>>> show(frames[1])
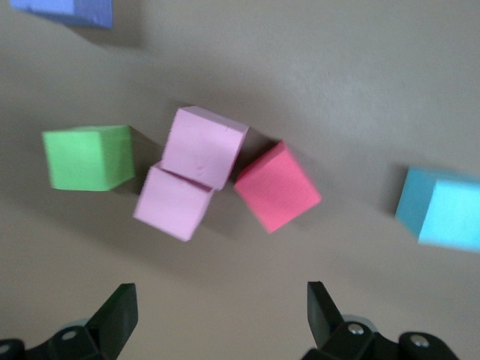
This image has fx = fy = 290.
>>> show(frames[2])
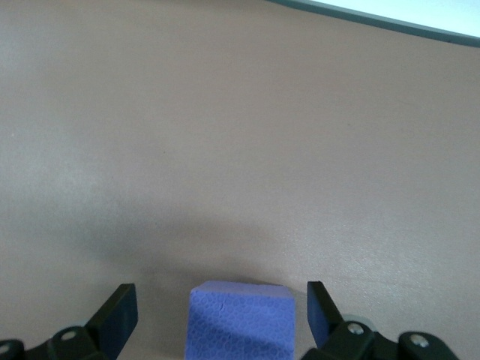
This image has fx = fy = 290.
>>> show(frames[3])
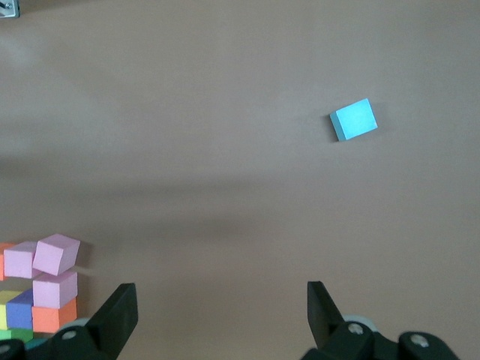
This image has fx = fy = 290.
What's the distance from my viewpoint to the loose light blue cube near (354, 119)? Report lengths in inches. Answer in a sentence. The loose light blue cube near (354, 119) appears at a camera distance of 21.2 in.
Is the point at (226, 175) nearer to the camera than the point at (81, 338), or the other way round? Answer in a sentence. Looking at the point at (81, 338) and the point at (226, 175), what sits nearer the lens is the point at (81, 338).
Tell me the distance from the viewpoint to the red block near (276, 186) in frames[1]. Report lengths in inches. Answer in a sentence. The red block near (276, 186) in frames[1] has a depth from the camera of 10.8 in.
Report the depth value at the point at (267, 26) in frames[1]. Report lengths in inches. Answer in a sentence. Seen from the camera, the point at (267, 26) in frames[1] lies at a depth of 11.2 in.
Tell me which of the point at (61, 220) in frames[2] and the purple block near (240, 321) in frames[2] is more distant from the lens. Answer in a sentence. For the point at (61, 220) in frames[2] versus the purple block near (240, 321) in frames[2], the deeper object is the point at (61, 220) in frames[2].
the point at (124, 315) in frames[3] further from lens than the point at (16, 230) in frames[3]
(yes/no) no
